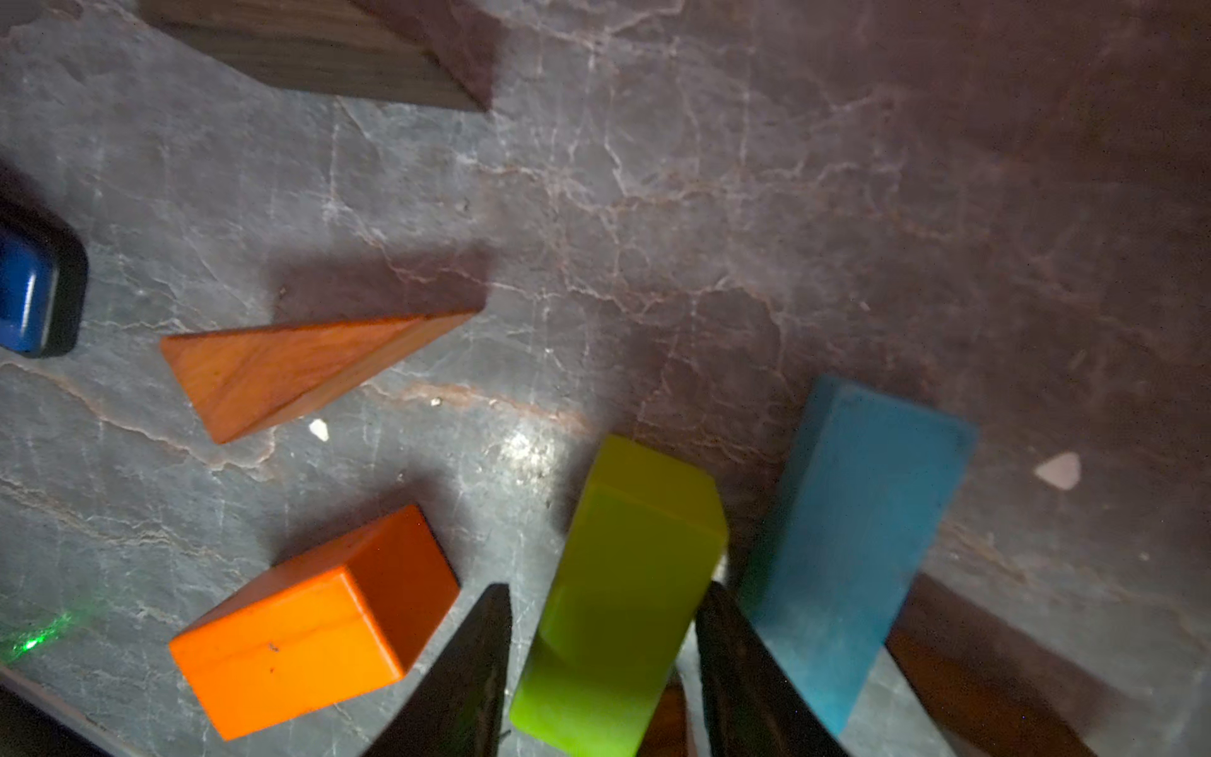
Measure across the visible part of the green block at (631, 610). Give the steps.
True span ≈ 2.9 cm
Endpoints: (554, 579), (686, 633)
Apparent span = √((686 − 554)² + (633 − 579)²) = 143 px
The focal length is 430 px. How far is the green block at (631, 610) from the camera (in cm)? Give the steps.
Distance = focal length × true span / apparent span = 430 × 2.9 / 143 = 8.7 cm
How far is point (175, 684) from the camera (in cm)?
15.3
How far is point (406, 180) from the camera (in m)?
0.109
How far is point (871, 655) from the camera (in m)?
0.098
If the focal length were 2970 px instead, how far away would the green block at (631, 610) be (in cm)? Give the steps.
Distance = focal length × true span / apparent span = 2970 × 2.9 / 143 = 60.2 cm
